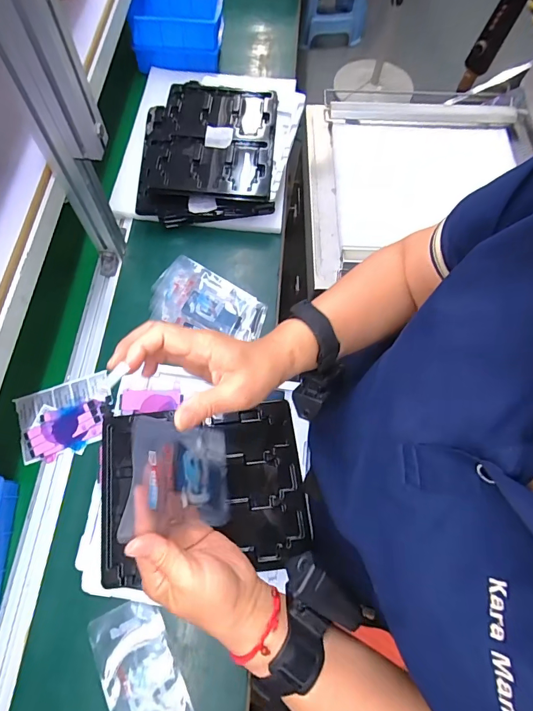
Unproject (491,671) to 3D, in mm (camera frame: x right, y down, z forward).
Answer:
(109, 156, 220)

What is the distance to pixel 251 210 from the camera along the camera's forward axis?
73.0 cm

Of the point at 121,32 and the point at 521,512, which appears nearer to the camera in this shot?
the point at 521,512

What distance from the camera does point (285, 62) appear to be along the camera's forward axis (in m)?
0.959

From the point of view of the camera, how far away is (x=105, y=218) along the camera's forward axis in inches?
24.00

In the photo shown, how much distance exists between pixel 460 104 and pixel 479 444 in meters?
0.976

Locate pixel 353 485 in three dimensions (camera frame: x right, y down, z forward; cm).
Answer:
(6.9, 10.7, 35.1)

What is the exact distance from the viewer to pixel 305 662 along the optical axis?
1.046 feet

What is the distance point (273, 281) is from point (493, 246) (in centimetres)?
48.3

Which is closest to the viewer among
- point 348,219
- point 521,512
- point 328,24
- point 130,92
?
point 521,512

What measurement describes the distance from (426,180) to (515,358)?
3.101 feet

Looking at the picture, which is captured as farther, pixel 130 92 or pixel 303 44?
pixel 303 44

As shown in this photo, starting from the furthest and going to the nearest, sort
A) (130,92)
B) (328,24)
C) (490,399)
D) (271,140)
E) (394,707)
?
(328,24), (130,92), (271,140), (394,707), (490,399)

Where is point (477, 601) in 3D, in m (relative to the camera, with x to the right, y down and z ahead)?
(0.109, 0.129, 0.231)

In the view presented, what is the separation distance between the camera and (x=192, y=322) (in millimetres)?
672

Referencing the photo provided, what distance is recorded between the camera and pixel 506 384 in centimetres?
23.9

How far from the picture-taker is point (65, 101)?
411 mm

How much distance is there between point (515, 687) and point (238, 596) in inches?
6.87

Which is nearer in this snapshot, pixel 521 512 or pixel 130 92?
pixel 521 512

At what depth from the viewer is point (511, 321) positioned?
0.247 metres

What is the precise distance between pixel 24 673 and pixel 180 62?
3.747 feet

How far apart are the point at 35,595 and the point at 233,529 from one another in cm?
32.2

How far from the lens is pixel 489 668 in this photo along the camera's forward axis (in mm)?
221
